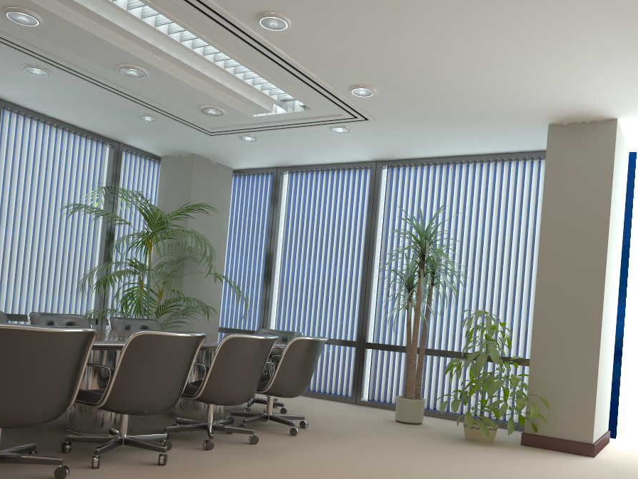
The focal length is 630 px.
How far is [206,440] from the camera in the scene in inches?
174

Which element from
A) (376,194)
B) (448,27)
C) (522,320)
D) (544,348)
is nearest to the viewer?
(448,27)

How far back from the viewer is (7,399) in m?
3.12

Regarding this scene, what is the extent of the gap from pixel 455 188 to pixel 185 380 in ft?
14.6

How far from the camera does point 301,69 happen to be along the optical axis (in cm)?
528

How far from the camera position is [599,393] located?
5.60 m

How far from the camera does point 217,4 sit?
4379 mm

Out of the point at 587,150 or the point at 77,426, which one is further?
the point at 587,150

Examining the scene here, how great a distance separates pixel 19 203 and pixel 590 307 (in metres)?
6.08

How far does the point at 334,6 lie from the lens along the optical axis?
4253mm

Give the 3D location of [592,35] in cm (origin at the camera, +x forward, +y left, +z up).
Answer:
(428, -181, 135)

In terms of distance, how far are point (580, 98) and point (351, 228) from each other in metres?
3.47

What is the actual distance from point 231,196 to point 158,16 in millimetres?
4568

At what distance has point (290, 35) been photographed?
4722mm

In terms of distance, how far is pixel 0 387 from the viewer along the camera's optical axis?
3.09 m

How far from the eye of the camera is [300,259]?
8508 mm

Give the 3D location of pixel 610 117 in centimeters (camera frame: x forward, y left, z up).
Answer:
(572, -262, 109)

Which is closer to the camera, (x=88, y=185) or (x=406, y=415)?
(x=406, y=415)

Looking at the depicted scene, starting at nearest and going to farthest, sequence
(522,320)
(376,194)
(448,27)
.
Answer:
(448,27), (522,320), (376,194)

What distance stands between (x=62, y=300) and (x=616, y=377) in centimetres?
2843

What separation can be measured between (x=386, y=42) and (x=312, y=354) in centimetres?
256

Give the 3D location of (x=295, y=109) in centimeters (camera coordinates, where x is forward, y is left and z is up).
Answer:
(637, 23, 128)

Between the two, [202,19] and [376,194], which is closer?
[202,19]
